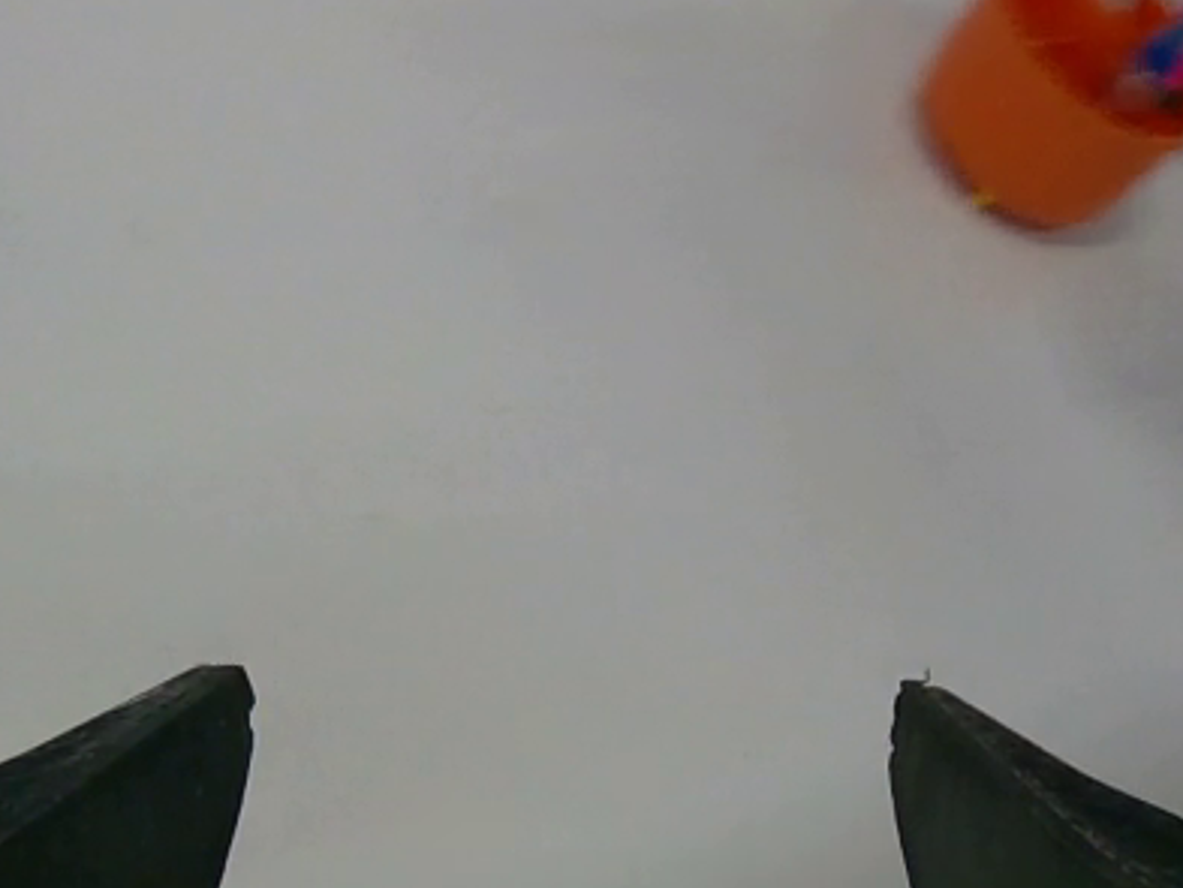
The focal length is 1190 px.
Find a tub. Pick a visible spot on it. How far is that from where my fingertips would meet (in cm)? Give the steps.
Where the fingertips would meet: at (562, 703), depth ≈ 14.9 cm
Tub: at (1030, 106), depth ≈ 64.9 cm
Forward = object depth − fingertip depth = 64.9 − 14.9 = 50.0 cm
Right of the fingertips ≈ 23.8 cm
Down from the fingertips ≈ -27.3 cm
Total distance = √(forward² + right² + down²) = √(50.0² + 23.8² + (-27.3)²) = 61.7 cm
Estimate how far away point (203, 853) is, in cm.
13.6
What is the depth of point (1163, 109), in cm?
67.7
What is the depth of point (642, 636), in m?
0.485
